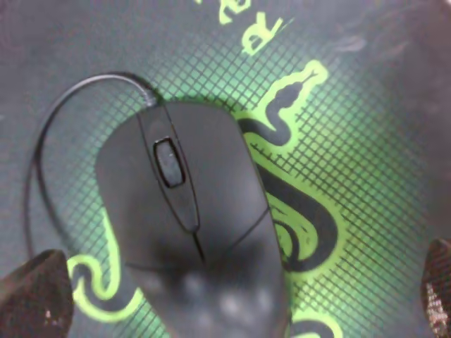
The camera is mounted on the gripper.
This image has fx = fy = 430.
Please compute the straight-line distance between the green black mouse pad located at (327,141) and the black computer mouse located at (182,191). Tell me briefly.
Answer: About 0.067 metres, straight-line.
